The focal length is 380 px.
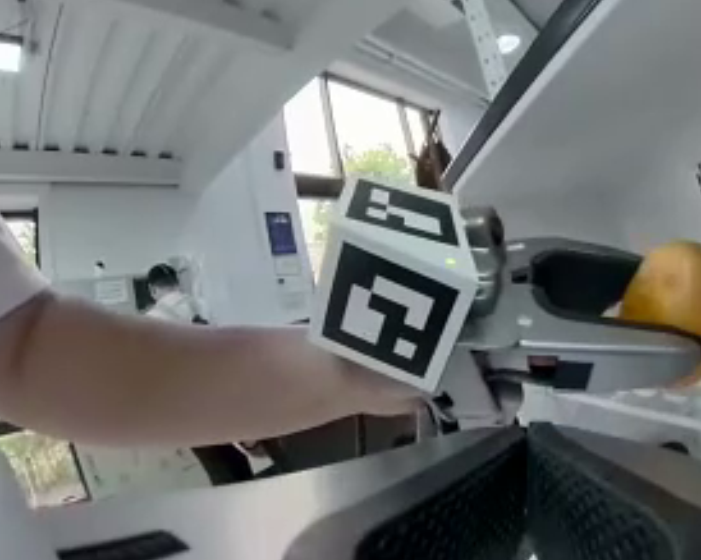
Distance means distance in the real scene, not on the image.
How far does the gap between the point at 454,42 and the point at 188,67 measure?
3.927m

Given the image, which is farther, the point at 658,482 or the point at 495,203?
the point at 495,203

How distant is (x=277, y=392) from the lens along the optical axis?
0.240 m

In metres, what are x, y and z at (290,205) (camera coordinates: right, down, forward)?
(-0.652, -0.768, 4.329)

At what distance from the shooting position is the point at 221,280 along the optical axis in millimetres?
3732

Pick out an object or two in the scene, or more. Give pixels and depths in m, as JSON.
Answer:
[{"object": "orange-yellow round fruit", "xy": [684, 303], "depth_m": 0.136}]

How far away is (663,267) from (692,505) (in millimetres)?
146

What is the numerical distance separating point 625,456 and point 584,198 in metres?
0.401

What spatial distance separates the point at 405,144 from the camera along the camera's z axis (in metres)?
5.585

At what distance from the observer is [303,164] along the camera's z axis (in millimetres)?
4600

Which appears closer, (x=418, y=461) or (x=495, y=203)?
(x=418, y=461)

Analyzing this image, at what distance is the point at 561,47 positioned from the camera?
6.34 inches

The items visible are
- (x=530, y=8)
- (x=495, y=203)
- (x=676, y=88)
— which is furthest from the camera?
(x=530, y=8)

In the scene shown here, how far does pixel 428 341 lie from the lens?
0.539ft

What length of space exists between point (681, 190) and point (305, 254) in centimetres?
412.1

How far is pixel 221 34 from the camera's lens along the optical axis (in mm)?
1959

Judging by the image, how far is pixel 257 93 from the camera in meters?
2.532

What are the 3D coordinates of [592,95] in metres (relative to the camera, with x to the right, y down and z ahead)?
(0.145, -0.120, 0.196)
